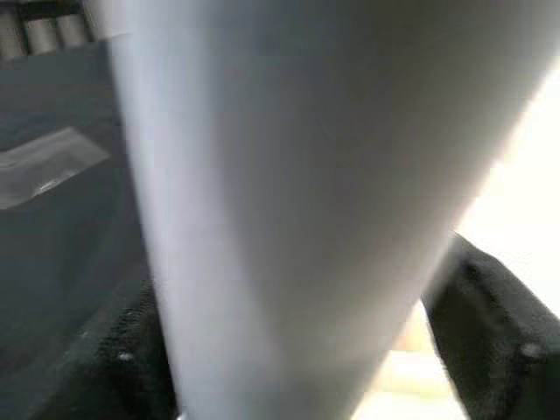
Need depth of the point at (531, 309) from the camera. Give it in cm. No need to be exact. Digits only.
6

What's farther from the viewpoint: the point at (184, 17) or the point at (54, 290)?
point at (54, 290)

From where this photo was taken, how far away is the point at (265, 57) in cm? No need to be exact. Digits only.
4

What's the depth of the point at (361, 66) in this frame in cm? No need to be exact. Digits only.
4

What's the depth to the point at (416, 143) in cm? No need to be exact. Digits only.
5

